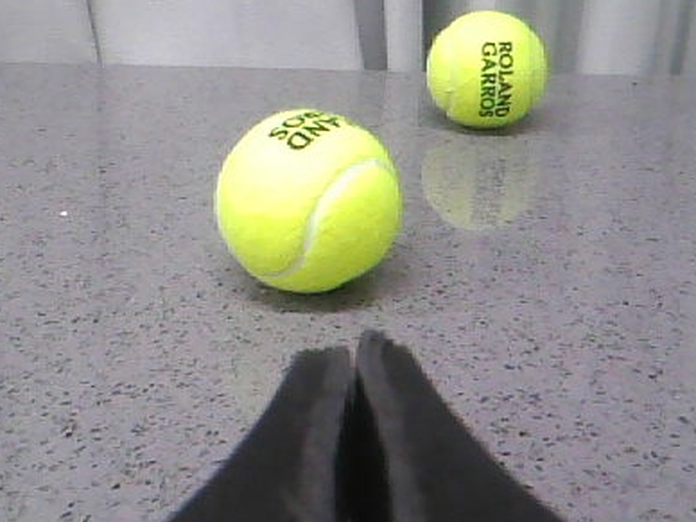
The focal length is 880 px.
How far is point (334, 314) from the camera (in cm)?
32.0
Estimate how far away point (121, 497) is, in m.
0.232
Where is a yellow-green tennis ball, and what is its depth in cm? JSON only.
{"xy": [309, 200], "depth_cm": 29.9}
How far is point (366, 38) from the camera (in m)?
0.668
